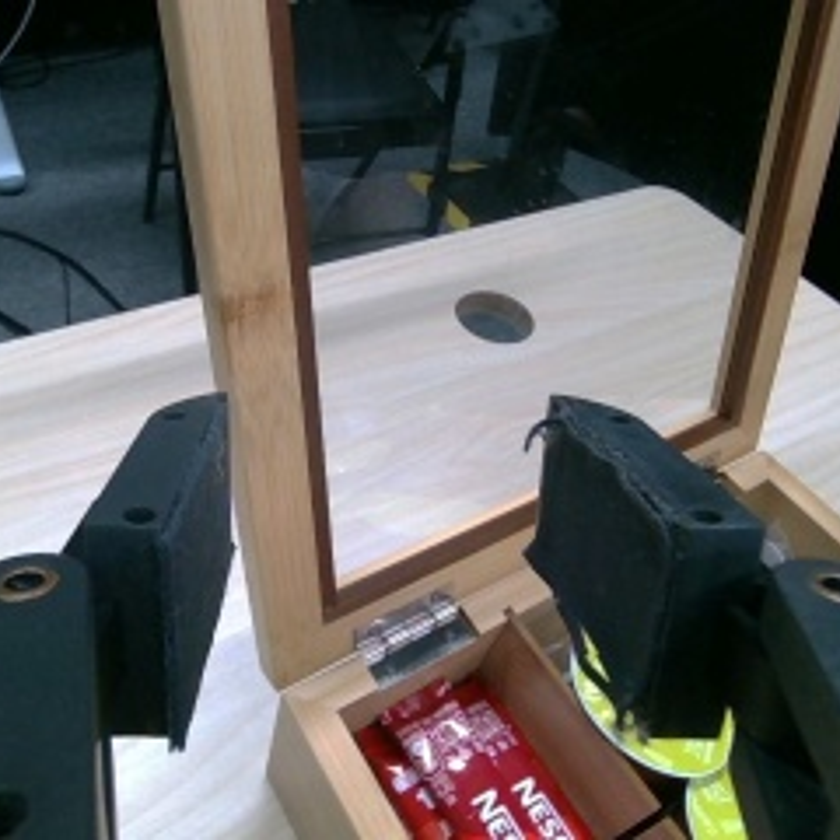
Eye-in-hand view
(1) Looking at the picture, is the lid down or up from the hinge? Just say which.
Solution: up
(2) Looking at this image, is the hinge narrow enough for a gripper whose fingers open to 0.8 cm? Reply YES or NO.
Solution: NO
